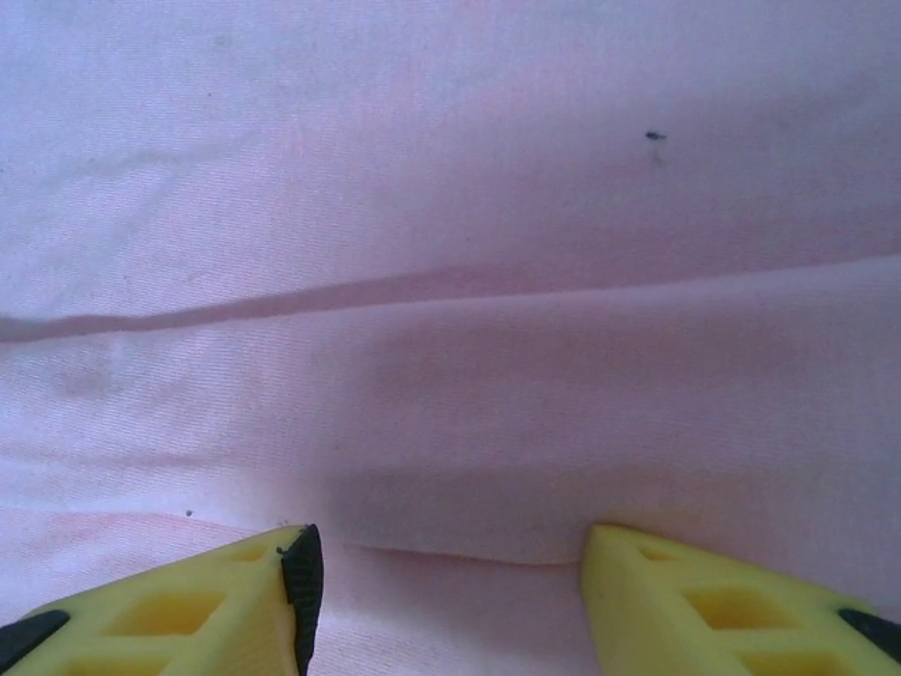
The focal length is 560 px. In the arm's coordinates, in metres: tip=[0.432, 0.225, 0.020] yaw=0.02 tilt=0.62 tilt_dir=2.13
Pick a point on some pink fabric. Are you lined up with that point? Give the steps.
Pink fabric: at (358, 268)
Spot straight below the gripper: (463, 545)
Error right in the picture ~ -0.021 m
Error up in the picture ~ 0.050 m
Picture right, in the arm's axes = (cos(yaw), sin(yaw)) = (cos(0.02), sin(0.02)) = (1.000, 0.020)
Picture up, in the arm's axes = (-sin(yaw), cos(yaw)) = (-0.020, 1.000)
Move = error right * picture right + error up * picture up = -0.021 * (1.000, 0.020) + 0.050 * (-0.020, 1.000) = (-0.022, 0.050) m
Target = tip + move = (0.432, 0.225) + (-0.022, 0.050) = (0.410, 0.275) m
Length of the move = sqrt((-0.022)**2 + 0.050**2) = 0.055 m
Lined up (within 0.02 m)? 0.055 >= 0.02, so no
